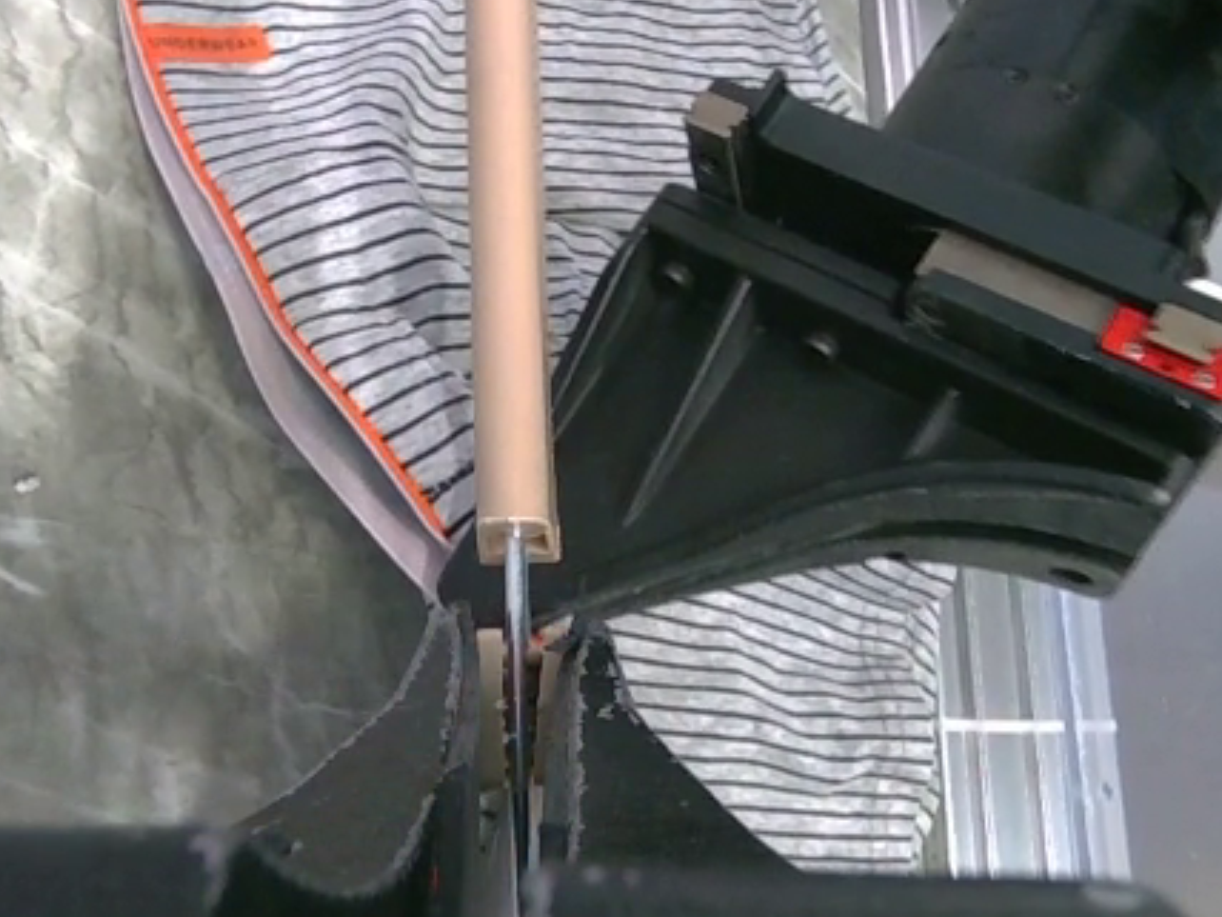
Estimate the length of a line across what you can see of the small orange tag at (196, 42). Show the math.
Actual size ≈ 2.9 cm
Edges: (144, 42), (266, 42)
Size in pixels = 266 - 144 = 122 px
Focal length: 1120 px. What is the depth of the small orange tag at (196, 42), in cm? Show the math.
Distance = focal length * actual size / size in pixels = 1120 * 2.9 / 122 = 26.6 cm
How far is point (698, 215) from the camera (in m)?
0.196
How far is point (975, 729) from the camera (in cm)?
35.9
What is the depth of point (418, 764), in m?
0.094
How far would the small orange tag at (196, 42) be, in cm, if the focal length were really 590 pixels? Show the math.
Distance = focal length * actual size / size in pixels = 590 * 2.9 / 122 = 14.0 cm
